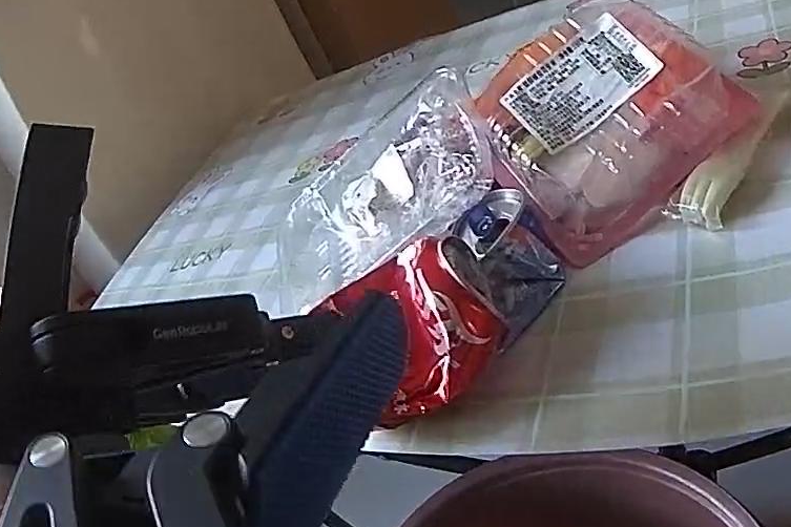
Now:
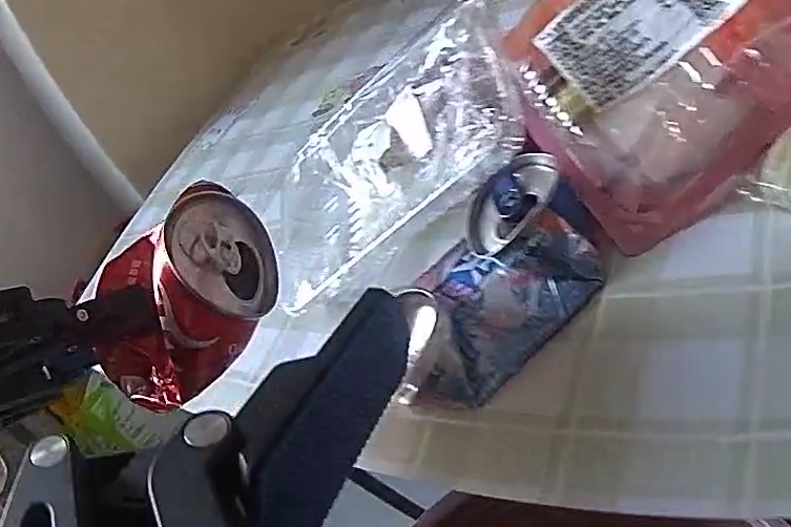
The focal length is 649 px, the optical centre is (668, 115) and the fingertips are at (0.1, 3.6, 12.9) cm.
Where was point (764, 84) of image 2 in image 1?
[679, 131]
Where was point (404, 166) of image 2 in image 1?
[389, 210]
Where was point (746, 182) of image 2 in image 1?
[668, 205]
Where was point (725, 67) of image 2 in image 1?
[649, 118]
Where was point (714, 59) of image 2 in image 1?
[640, 112]
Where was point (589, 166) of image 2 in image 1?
[544, 201]
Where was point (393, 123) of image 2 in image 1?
[378, 175]
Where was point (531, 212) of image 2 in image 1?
[503, 232]
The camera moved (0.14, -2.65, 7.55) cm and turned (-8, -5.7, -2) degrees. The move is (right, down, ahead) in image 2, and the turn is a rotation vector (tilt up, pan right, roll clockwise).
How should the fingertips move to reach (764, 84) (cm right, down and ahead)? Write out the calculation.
In image 1: (679, 131)
Lens distortion: small
Without the rotation = (679, 131) rotated by (8, 5.7, 2) degrees = (745, 41)
Shift in y = 41 - 84 = -43 px
Pixels from centre = 41 - 115 = -74 px
Depth = (focal length × move down - pixels from centre × move ahead) / shift = (649 × (-2.65) - (-74) × 7.55) / (-43) = (-1719.85 - (-558.7)) / (-43) = -1161.15 / (-43) = 27.0 cm
Right of the camera = (x - centre x) × depth / focal length = (764 - 668) × 27.0 / 649 = 4.0 cm
Down from the camera = (y - centre y) × depth / focal length = (84 - 115) × 27.0 / 649 = -1.3 cm
From the fingertips = (right, down, depth) - fingertips = (4.0, -1.3, 27.0) - (0.1, 3.6, 12.9) = (3.9, -4.9, 14.1) cm
Between the fingers? no
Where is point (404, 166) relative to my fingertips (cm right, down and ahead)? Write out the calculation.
In image 1: (389, 210)
Lens distortion: too large to triangulate
Estimated depth ≈ 31.5 cm
Right of the camera ≈ -13.7 cm
Down from the camera ≈ 2.6 cm
From the fingertips = (right, down, depth) - fingertips = (-13.7, 2.6, 31.5) - (0.1, 3.6, 12.9) = (-13.8, -1.0, 18.6) cm
Between the fingers? no
